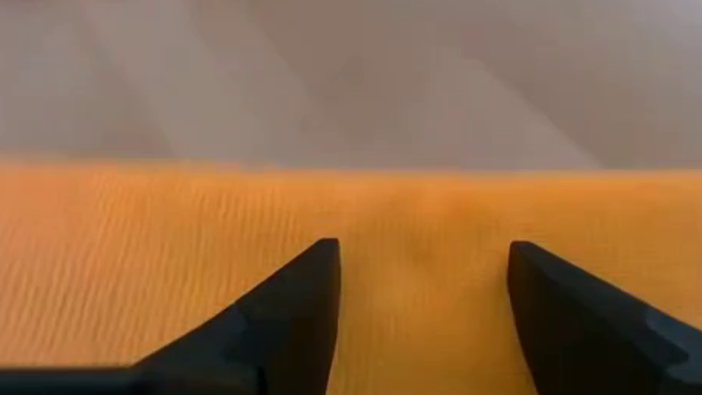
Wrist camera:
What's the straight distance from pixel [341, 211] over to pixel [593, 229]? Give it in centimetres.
5.9 cm
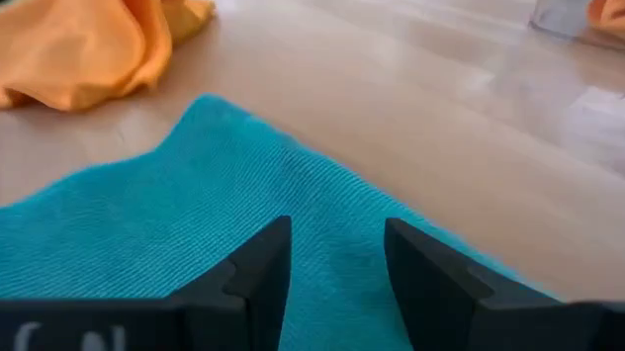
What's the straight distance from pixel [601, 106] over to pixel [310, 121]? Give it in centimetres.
17.8 cm
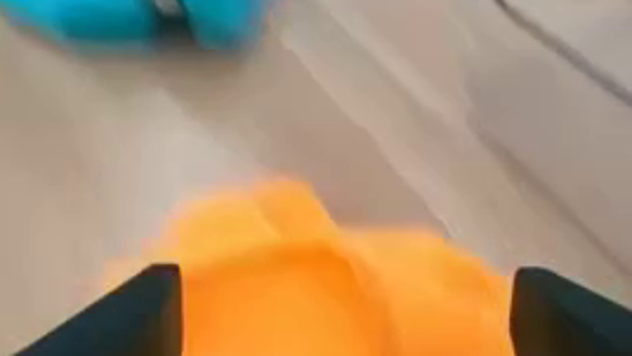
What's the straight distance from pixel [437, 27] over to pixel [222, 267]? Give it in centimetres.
20.1 cm
